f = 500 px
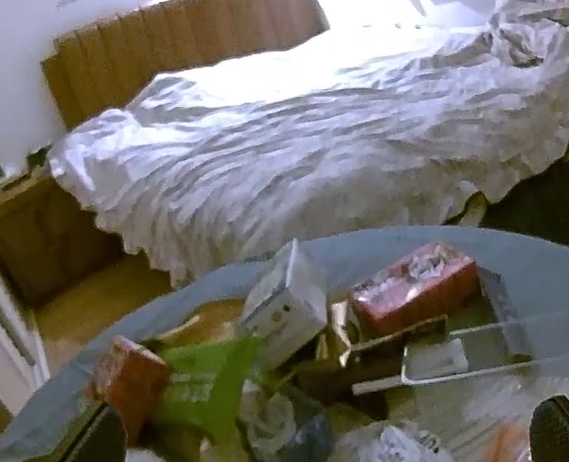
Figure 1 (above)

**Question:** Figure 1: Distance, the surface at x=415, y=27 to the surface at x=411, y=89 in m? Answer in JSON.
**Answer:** {"estimate_m": 1.05}

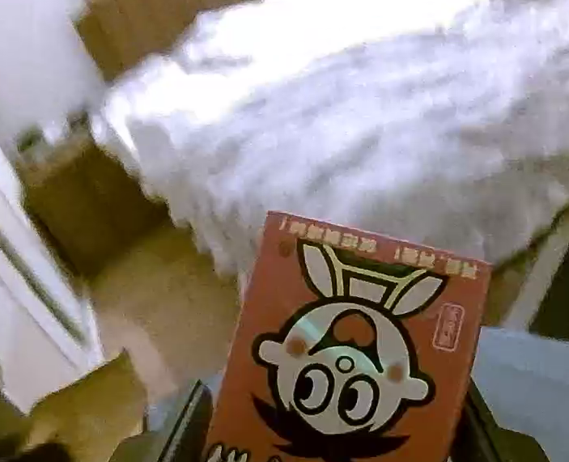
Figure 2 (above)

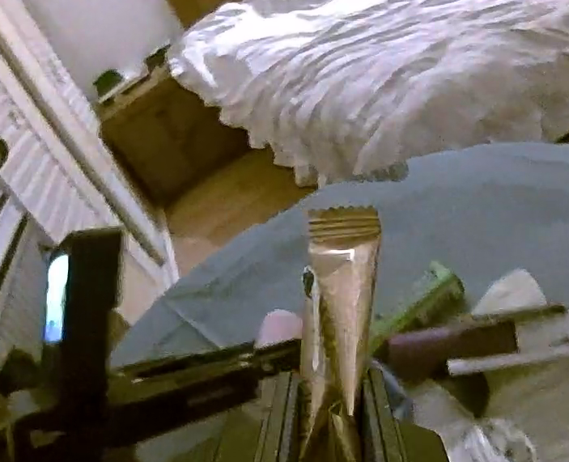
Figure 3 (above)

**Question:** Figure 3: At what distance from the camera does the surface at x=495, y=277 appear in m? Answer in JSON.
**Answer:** {"estimate_m": 0.30}

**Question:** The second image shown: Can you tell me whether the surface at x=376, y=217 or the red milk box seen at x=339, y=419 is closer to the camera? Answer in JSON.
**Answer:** {"estimate": "red milk box seen at x=339, y=419"}

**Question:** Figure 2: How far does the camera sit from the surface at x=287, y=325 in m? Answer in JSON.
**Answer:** {"estimate_m": 0.10}

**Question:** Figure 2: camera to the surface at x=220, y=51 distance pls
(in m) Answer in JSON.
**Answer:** {"estimate_m": 1.96}

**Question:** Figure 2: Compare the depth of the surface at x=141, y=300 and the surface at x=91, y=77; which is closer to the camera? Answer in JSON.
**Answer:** {"estimate": "surface at x=141, y=300"}

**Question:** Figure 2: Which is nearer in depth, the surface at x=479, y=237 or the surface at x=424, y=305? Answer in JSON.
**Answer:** {"estimate": "surface at x=424, y=305"}

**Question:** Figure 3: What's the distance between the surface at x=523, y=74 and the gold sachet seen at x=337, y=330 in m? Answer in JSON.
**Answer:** {"estimate_m": 0.62}

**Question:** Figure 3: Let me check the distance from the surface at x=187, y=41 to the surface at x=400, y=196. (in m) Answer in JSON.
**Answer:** {"estimate_m": 1.97}

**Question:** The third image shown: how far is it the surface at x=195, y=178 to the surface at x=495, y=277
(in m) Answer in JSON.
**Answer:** {"estimate_m": 2.05}

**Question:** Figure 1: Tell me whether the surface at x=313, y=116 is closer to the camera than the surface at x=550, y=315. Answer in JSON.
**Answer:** {"estimate": false}

